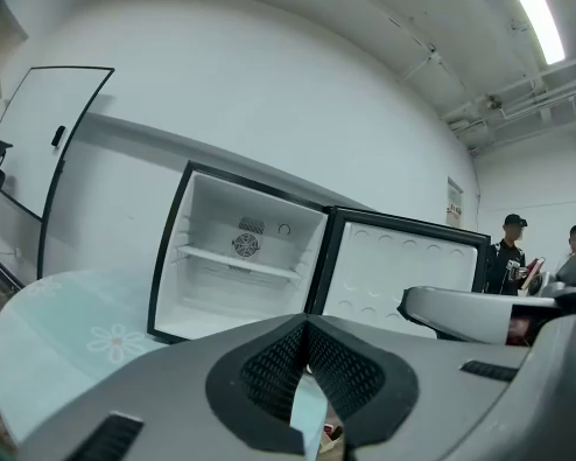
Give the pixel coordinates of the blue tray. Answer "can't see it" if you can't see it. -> can't see it
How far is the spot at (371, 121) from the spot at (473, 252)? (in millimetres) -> 1255
